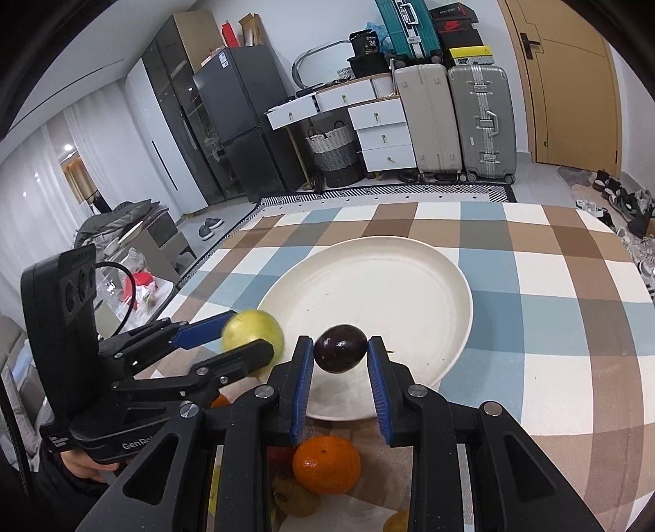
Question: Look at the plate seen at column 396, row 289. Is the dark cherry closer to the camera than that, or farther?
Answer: closer

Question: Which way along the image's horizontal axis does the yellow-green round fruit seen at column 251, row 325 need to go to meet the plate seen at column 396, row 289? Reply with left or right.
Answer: right

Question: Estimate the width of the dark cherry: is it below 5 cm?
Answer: yes

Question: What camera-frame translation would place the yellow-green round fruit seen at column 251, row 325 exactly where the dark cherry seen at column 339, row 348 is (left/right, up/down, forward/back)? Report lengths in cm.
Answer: 5.8 cm right, 0.3 cm down and 4.0 cm back

